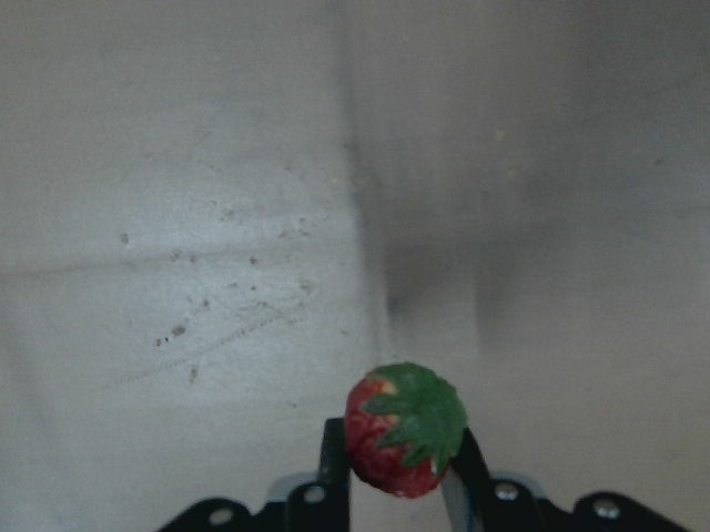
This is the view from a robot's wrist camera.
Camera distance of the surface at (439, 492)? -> 22.1 centimeters.
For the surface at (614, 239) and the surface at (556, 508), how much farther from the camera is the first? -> 7.2 centimeters.
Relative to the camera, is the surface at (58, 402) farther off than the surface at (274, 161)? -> Yes.
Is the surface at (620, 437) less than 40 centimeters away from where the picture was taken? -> Yes.
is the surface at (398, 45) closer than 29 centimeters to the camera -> Yes.
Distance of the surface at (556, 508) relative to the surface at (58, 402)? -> 19.0 centimeters.
